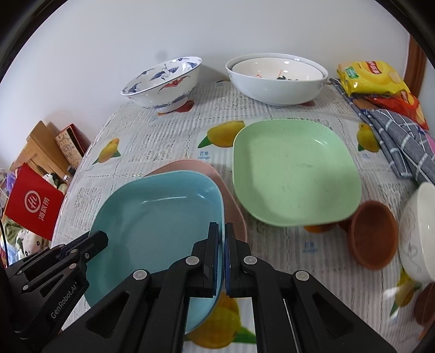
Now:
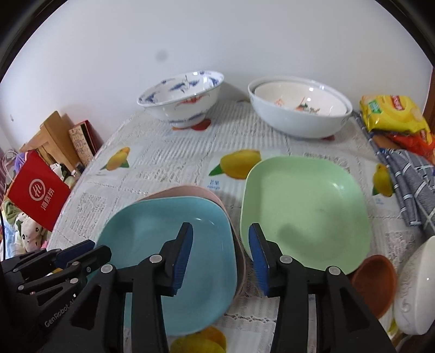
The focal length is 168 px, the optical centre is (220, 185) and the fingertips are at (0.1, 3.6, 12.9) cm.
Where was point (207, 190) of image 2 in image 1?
[198, 161]
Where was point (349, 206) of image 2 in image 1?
[336, 160]
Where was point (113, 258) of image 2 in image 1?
[110, 243]
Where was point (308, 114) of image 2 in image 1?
[286, 81]
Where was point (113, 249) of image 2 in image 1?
[109, 234]
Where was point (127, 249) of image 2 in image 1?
[123, 231]
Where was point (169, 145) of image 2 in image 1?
[157, 129]
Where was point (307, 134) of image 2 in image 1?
[288, 101]
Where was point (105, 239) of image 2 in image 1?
[100, 225]
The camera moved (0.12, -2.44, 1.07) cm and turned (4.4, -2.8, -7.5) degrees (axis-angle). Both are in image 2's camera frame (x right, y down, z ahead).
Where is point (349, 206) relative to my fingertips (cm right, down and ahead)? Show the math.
Match in image 1: (336, 160)
Lens distortion: too large to triangulate
Estimated depth ~ 16.6 cm
Right of the camera ~ 16.4 cm
Down from the camera ~ 2.7 cm
From the fingertips = (right, down, depth) - fingertips = (16.4, 2.7, 16.6) - (0.1, 3.6, 12.9) = (16.3, -0.9, 3.7) cm
Between the fingers? no
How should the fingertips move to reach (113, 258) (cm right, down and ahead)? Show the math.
Match in image 1: (110, 243)
Lens distortion: too large to triangulate
Estimated depth ~ 14.5 cm
Right of the camera ~ -11.9 cm
Down from the camera ~ 8.2 cm
From the fingertips = (right, down, depth) - fingertips = (-11.9, 8.2, 14.5) - (0.1, 3.6, 12.9) = (-12.0, 4.6, 1.6) cm
Between the fingers? no
